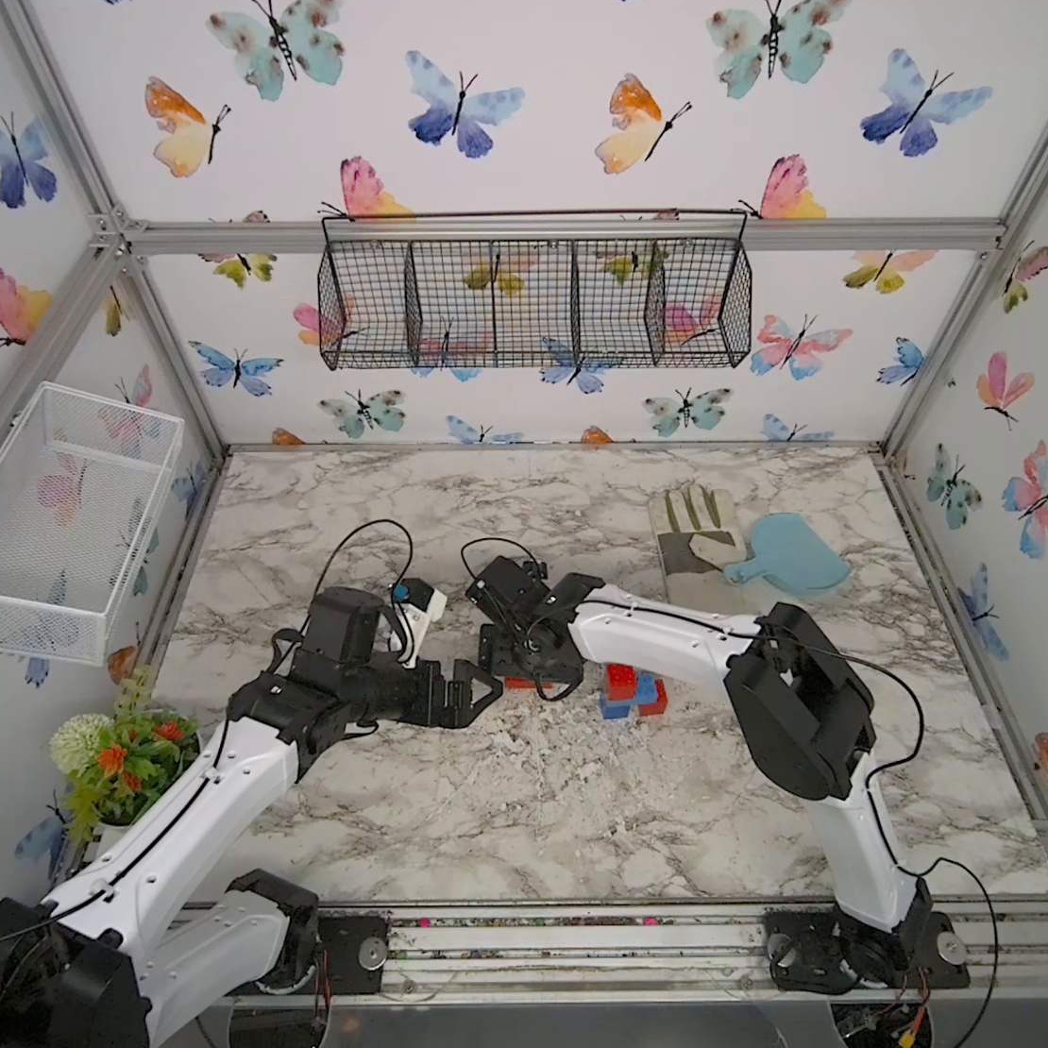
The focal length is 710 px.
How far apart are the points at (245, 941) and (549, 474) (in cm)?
79.3
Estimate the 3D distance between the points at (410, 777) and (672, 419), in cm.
72.8
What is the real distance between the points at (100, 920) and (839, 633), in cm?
91.8
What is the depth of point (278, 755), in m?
0.54
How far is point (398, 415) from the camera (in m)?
1.23
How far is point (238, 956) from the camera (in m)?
0.58
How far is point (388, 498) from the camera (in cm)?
116.3
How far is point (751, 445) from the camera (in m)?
1.26
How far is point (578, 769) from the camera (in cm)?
88.5
